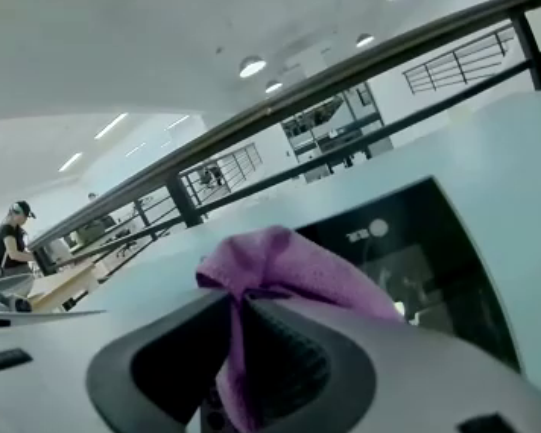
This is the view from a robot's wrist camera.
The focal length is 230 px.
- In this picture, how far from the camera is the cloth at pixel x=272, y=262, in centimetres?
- 12 cm
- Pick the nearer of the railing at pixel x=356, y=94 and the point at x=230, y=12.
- the point at x=230, y=12
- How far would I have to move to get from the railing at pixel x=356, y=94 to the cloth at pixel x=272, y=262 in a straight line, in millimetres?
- 8100 mm
